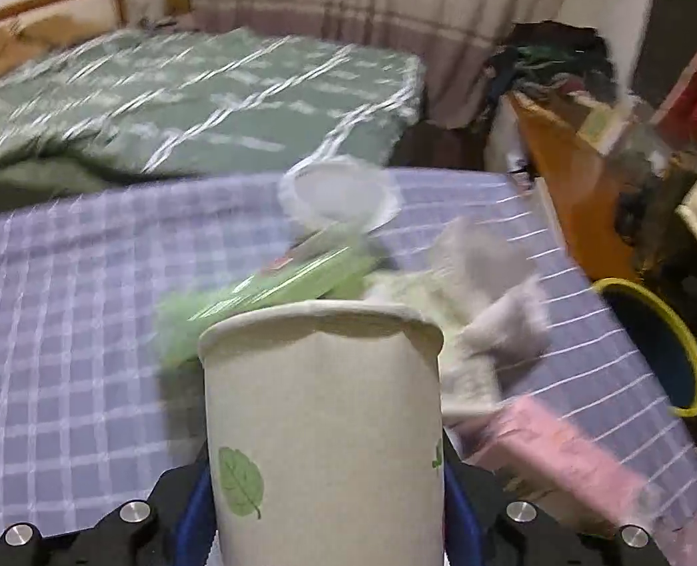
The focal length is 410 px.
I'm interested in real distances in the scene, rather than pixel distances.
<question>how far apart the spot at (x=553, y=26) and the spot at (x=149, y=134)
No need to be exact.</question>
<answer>2.50 m</answer>
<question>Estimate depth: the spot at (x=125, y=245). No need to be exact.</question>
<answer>0.33 m</answer>
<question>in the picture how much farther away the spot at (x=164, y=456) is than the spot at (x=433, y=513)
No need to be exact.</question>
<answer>0.13 m</answer>
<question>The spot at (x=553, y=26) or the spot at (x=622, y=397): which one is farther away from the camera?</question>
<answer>the spot at (x=553, y=26)</answer>
